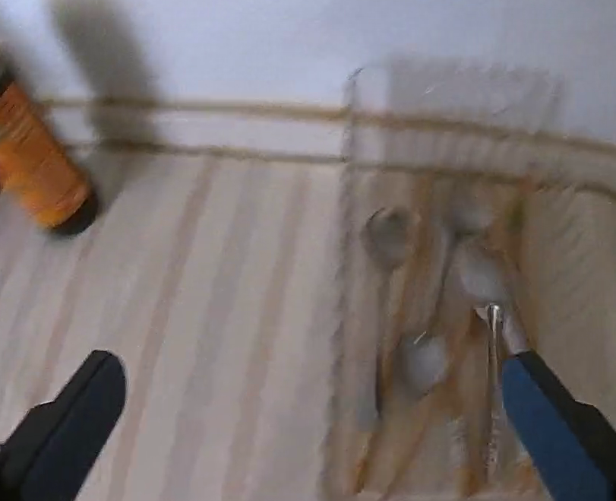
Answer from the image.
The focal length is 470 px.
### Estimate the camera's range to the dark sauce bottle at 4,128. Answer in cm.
It's 26.2 centimeters away.

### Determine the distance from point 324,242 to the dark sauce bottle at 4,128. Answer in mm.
Best guess: 260 millimeters.

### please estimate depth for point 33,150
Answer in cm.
Depth: 29.6 centimeters.

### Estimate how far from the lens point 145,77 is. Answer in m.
It's 0.398 meters away.

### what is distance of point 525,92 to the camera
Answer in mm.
About 334 millimeters from the camera.

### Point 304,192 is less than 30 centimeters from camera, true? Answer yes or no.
no

